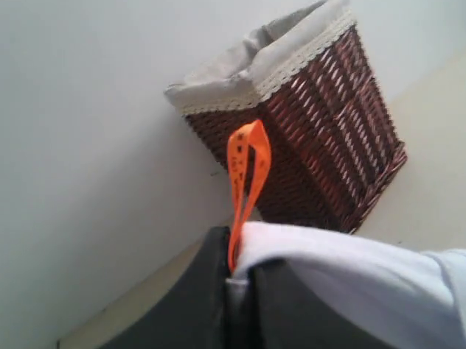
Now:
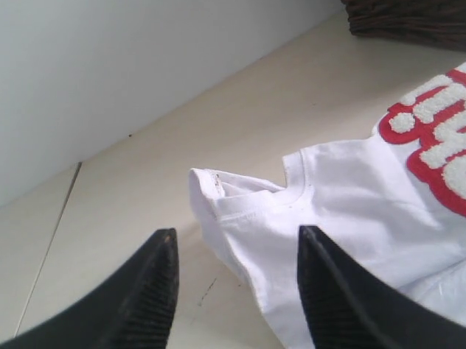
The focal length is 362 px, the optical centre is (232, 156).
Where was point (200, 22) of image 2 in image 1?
[159, 222]
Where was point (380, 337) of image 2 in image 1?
on the gripper
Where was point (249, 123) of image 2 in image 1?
hidden
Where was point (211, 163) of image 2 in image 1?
hidden
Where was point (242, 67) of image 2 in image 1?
[192, 246]
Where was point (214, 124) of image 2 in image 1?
hidden
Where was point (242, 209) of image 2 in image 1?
out of view
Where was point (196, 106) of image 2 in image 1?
[159, 283]
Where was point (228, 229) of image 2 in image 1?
out of view
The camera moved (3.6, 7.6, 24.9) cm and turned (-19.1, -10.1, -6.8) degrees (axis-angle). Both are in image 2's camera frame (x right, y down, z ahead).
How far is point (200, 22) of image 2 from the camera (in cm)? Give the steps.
In image 1: (159, 222)
Lens distortion: small
Without the rotation = (159, 222) rotated by (19.1, 10.1, 6.8) degrees = (224, 95)
Disparity in y = 95 - 22 = 73 px
Pixels from centre = 95 - 156 = -61 px
Depth = (focal length * move down - pixels from centre * move ahead) / disparity = (362 * 7.6 - (-61) * 24.9) / 73 = (2751.2 - (-1518.9)) / 73 = 4270.1 / 73 = 58.5 cm
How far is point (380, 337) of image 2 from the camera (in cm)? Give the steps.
In image 1: it moves with the camera, so can't triangulate
Depth by eye: about 6.0 cm
